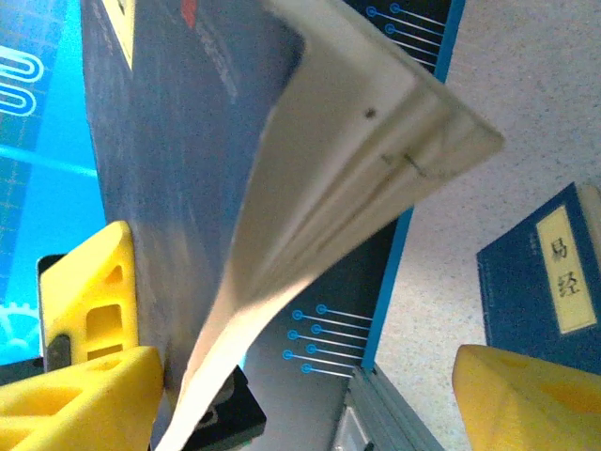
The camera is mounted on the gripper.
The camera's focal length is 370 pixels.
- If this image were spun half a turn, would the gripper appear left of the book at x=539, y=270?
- no
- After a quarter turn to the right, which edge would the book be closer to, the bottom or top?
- bottom
